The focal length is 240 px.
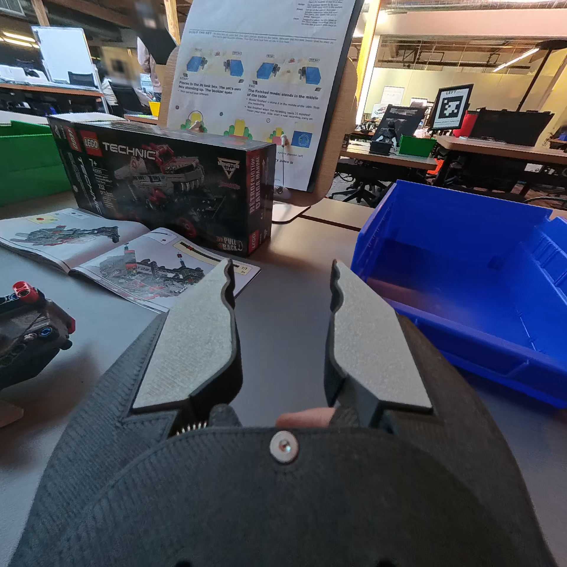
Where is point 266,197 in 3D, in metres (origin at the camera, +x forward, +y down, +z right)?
(0.352, -0.127, -0.025)

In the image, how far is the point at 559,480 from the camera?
0.520 feet

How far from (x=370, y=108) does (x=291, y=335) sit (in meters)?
6.29

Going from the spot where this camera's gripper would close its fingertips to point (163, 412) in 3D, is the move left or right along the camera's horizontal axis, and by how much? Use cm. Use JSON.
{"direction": "left", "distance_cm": 3.0}

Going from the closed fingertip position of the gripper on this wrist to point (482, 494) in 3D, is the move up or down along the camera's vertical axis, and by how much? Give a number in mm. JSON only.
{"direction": "down", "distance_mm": 55}

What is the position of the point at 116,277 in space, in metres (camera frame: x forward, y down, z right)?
(0.275, -0.007, -0.192)

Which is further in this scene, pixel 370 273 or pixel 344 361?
pixel 370 273

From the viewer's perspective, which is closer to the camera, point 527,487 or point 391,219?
point 527,487

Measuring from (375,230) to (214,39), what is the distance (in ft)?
1.45

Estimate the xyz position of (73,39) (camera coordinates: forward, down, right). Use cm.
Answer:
(289.3, -297.2, -255.9)

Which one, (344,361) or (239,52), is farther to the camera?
(239,52)

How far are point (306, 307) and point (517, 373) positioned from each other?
183 millimetres

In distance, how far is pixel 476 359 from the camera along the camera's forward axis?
0.20m

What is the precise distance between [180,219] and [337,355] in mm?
343

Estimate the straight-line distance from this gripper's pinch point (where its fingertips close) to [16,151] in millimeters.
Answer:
555

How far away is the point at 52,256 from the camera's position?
0.929 feet

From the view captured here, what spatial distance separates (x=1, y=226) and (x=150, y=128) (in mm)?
253

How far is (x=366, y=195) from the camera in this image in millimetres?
2586

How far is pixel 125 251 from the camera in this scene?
0.30 meters

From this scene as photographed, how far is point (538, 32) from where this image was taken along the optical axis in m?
4.08

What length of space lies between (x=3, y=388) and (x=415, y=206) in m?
0.52

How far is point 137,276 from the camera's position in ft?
0.93

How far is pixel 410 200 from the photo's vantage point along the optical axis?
0.40 meters

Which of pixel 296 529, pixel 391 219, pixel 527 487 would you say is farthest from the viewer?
pixel 391 219

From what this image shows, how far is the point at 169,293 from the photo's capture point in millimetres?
272

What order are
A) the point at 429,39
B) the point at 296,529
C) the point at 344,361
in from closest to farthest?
the point at 296,529
the point at 344,361
the point at 429,39

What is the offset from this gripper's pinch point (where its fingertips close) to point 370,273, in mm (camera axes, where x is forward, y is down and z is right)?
(196, -1, 128)
